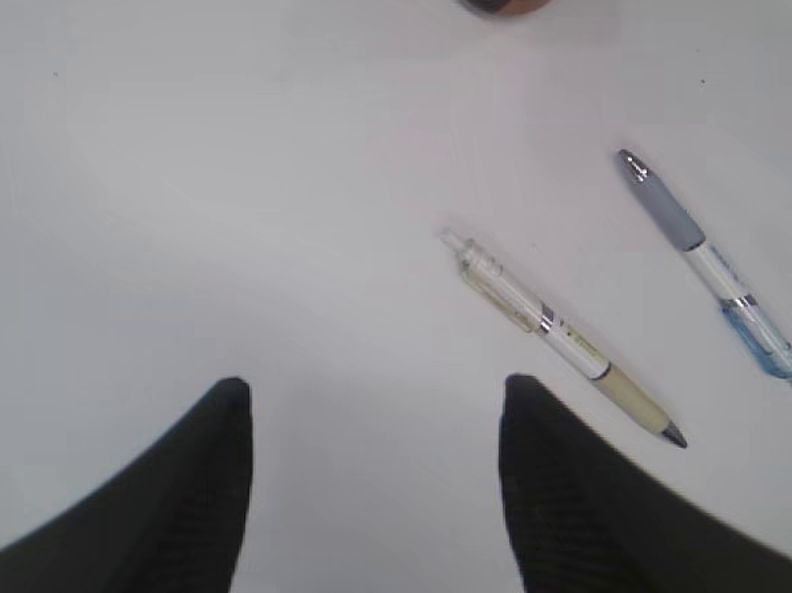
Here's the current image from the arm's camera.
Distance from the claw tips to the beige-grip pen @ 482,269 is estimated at 176 mm.
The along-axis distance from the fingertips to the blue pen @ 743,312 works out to 181 mm.
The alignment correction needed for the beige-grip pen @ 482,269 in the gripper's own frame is 47 mm right and 39 mm down.
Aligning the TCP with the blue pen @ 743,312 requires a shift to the right.
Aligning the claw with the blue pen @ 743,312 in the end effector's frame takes 174 mm right and 66 mm down.
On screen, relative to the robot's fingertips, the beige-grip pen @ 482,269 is higher.
